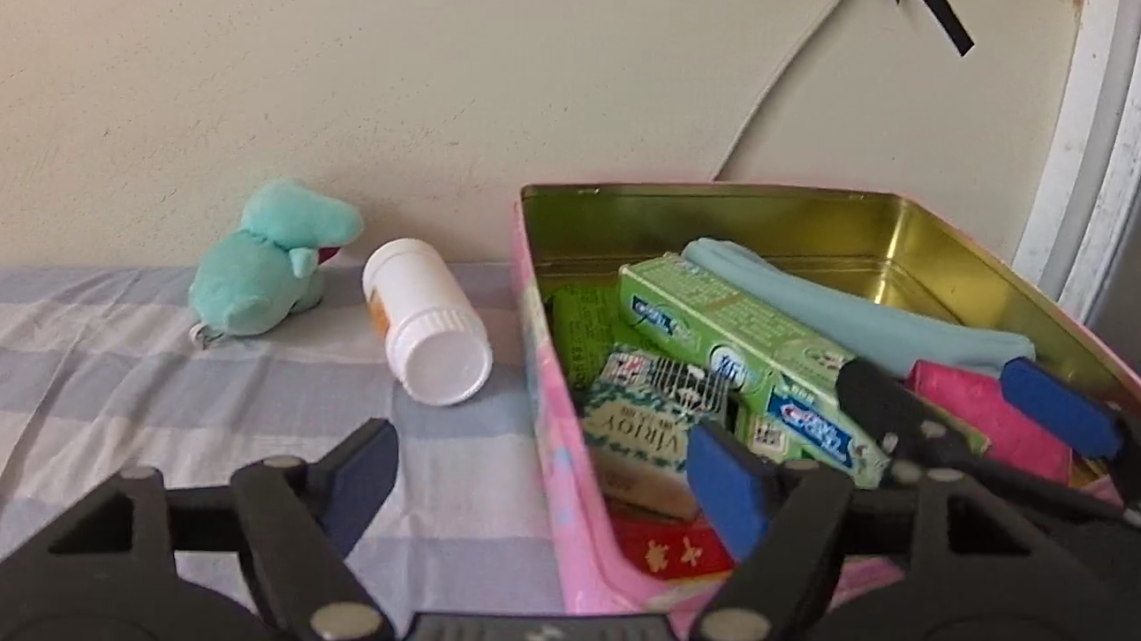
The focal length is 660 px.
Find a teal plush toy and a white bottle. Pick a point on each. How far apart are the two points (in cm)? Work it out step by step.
Teal plush toy: pixel (259, 274), depth ≈ 34.5 cm
White bottle: pixel (435, 337), depth ≈ 30.3 cm
Gap in the image plane ≈ 11.2 cm
Depth gap = 34.5 - 30.3 = 4.2 cm
Distance = √(gap in the image plane² + depth gap²) = √(11.2² + 4.2²) = 12.0 cm
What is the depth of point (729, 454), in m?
0.118
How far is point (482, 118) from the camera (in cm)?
42.5
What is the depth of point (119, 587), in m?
0.059
